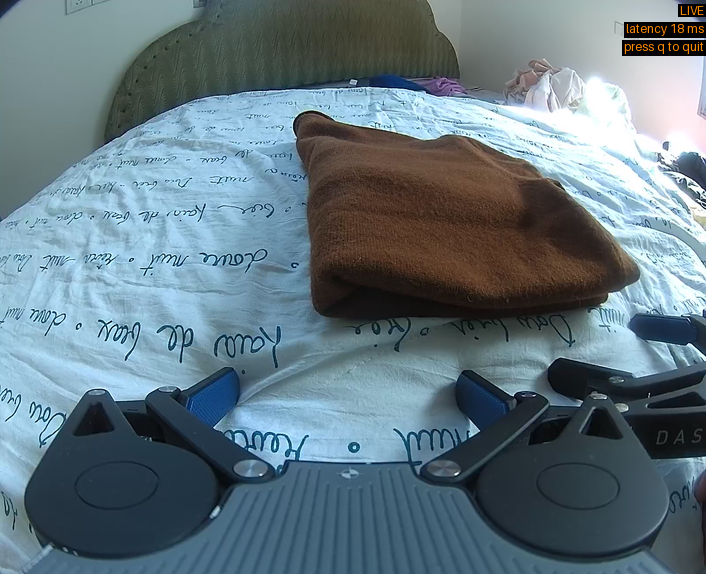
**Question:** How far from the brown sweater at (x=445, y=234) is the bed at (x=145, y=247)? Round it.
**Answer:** It comes to 21 centimeters.

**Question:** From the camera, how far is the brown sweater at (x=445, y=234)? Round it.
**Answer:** The depth is 17 centimeters.

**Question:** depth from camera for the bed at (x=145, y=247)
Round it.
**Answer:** About 21 centimeters.

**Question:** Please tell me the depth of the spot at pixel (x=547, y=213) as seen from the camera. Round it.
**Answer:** I'd say 19 centimeters.

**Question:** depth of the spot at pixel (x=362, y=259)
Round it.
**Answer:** I'd estimate 14 centimeters.

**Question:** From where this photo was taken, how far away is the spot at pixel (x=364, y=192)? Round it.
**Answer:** That's 18 centimeters.

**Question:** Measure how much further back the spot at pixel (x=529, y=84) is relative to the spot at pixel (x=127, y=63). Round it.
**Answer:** I'd say 17 centimeters.

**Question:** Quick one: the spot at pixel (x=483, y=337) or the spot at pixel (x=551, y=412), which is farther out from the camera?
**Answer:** The spot at pixel (x=483, y=337), I'd say.

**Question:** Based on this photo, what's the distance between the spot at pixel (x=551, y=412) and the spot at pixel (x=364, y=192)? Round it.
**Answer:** Straight line: 15 centimeters.

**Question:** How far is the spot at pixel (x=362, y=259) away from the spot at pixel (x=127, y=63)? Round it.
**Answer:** Just about 111 centimeters.

